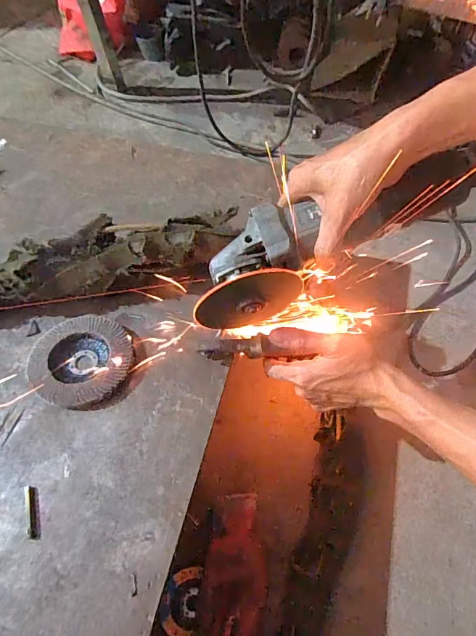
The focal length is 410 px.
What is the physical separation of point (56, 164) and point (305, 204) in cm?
38.3

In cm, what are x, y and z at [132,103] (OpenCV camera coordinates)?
(-22.2, -46.5, 96.7)

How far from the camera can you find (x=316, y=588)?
0.456 m

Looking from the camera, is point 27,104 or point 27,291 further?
point 27,104

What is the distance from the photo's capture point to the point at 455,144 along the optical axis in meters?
0.324

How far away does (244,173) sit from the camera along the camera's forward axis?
577mm

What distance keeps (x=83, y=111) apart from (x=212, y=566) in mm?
907

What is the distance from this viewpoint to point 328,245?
36.4 cm

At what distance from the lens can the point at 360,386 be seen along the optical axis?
0.397 metres

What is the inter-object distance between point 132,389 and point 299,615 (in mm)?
317

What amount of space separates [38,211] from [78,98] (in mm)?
542

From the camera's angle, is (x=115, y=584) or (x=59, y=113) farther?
(x=59, y=113)

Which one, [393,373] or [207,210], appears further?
[207,210]

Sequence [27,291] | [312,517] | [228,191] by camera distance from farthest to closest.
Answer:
[228,191] > [312,517] > [27,291]

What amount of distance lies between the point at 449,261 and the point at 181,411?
1.830ft

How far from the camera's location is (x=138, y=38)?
995 millimetres

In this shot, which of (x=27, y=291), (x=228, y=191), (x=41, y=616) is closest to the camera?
(x=41, y=616)

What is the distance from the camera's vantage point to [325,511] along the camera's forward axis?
501 millimetres

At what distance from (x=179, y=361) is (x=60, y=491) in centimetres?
15.3

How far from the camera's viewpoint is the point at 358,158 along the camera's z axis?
32.8 cm

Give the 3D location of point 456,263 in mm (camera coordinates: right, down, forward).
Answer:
(391, -95, 693)

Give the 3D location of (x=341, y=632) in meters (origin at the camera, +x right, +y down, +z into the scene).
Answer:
(0.116, 0.350, 0.428)

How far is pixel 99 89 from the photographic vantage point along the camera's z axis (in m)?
0.989
